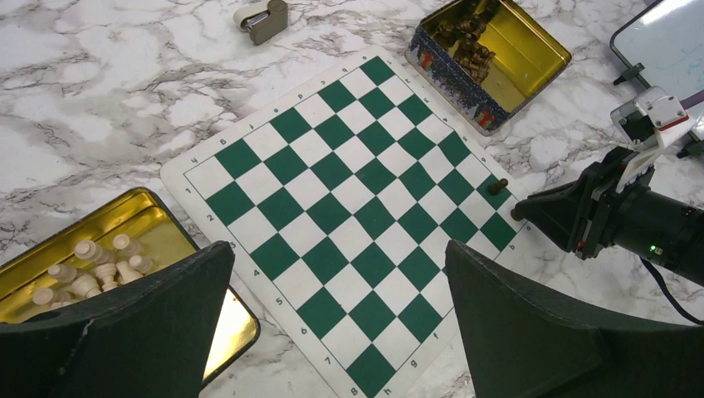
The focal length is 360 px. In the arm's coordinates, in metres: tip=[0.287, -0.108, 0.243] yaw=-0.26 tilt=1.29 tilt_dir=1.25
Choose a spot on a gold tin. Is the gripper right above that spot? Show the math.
Gold tin: at (135, 215)
Where the gripper would land: (298, 313)
Offset right in the picture ≈ -0.161 m
Offset up in the picture ≈ 0.085 m
Picture right, in the arm's axes = (cos(yaw), sin(yaw)) = (cos(-0.26), sin(-0.26)) = (0.966, -0.257)
Picture up, in the arm's axes = (-sin(yaw), cos(yaw)) = (0.257, 0.966)
Move = offset right × picture right + offset up × picture up = -0.161 × (0.966, -0.257) + 0.085 × (0.257, 0.966) = (-0.134, 0.123) m
Target = tip + move = (0.287, -0.108) + (-0.134, 0.123) = (0.153, 0.015) m
Length of the move = √((-0.134)² + 0.123²) = 0.182 m
Lined up (within 0.02 m)? 0.182 ≥ 0.02, so no
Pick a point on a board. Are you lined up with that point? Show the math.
Board: at (338, 184)
Where the gripper would land: (298, 313)
Offset right in the picture ≈ 0.037 m
Offset up in the picture ≈ 0.141 m
Picture right, in the arm's axes = (cos(yaw), sin(yaw)) = (cos(-0.26), sin(-0.26)) = (0.966, -0.257)
Picture up, in the arm's axes = (-sin(yaw), cos(yaw)) = (0.257, 0.966)
Move = offset right × picture right + offset up × picture up = 0.037 × (0.966, -0.257) + 0.141 × (0.257, 0.966) = (0.072, 0.127) m
Target = tip + move = (0.287, -0.108) + (0.072, 0.127) = (0.359, 0.019) m
Length of the move = √(0.072² + 0.127²) = 0.146 m
Lined up (within 0.02 m)? 0.146 ≥ 0.02, so no
